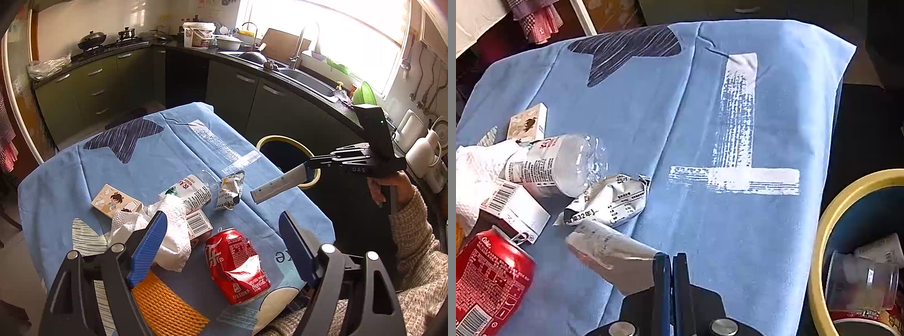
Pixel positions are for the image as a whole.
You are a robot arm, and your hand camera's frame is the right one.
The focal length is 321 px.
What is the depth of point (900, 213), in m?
0.30
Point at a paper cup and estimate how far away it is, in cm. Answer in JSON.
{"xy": [874, 332], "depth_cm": 28.5}
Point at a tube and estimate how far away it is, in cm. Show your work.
Position in the image: (617, 256)
Edge pixels: (602, 277), (623, 234)
Size in the image = sqrt((623 - 602)^2 + (277 - 234)^2) = 48 px
Real size: about 2.5 cm
Depth = focal length * real size / size in the image = 321 * 2.5 / 48 = 16.7 cm
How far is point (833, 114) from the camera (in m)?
0.33
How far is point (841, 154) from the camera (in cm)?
103.0
